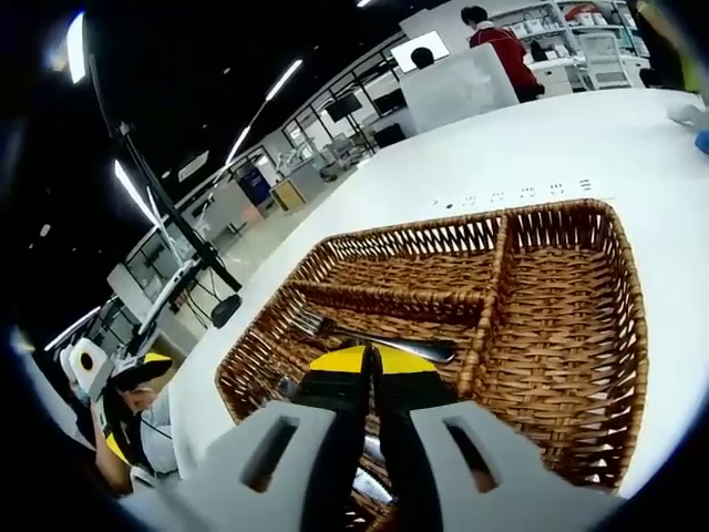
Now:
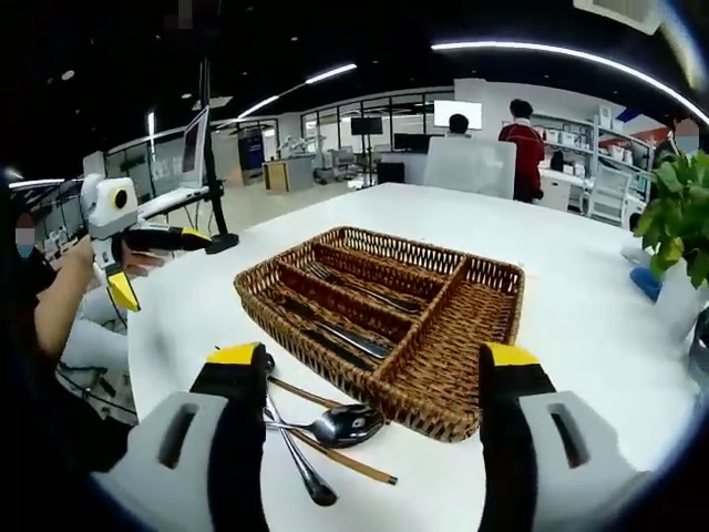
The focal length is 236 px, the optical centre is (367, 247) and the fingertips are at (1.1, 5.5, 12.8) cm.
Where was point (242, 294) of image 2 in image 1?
[225, 393]
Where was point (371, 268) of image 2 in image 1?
[366, 299]
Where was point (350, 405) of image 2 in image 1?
out of view
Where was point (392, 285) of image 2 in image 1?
[404, 314]
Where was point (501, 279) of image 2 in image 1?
[575, 229]
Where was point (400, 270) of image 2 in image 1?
[411, 282]
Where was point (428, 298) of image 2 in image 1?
[465, 322]
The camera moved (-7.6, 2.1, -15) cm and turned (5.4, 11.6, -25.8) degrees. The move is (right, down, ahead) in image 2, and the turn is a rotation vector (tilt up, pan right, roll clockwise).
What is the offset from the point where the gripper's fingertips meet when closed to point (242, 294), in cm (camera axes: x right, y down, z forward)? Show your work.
In image 1: (225, 393)
Lens distortion: too large to triangulate
Estimated depth ≈ 28.5 cm
Right of the camera ≈ -17.1 cm
Down from the camera ≈ 6.4 cm
From the fingertips = (right, down, depth) − fingertips = (-17.1, 6.4, 28.5) − (1.1, 5.5, 12.8) = (-18.2, 0.9, 15.7) cm
Is that point where the fingertips would close? no
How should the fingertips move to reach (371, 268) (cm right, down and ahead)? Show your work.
In image 1: (366, 299)
Lens distortion: small
Corrected for the turn = (366, 299) rotated by (-5.4, -11.6, 25.8) degrees = (289, 307)
Disparity in x = 289 − 371 = -82 px
Pixels from centre = 289 − 367 = -78 px
Depth = (focal length × move right − pixels from centre × move ahead) / disparity = (236 × (-7.6) − (-78) × (-15)) / (-82) = (-1793.6 − 1170) / (-82) = -2963.6 / (-82) = 36.1 cm
Right of the camera = (x − centre x) × depth / focal length = (371 − 367) × 36.1 / 236 = 0.6 cm
Down from the camera = (y − centre y) × depth / focal length = (268 − 247) × 36.1 / 236 = 3.2 cm
From the fingertips = (right, down, depth) − fingertips = (0.6, 3.2, 36.1) − (1.1, 5.5, 12.8) = (-0.5, -2.3, 23.3) cm
Is that point where the fingertips would close? no
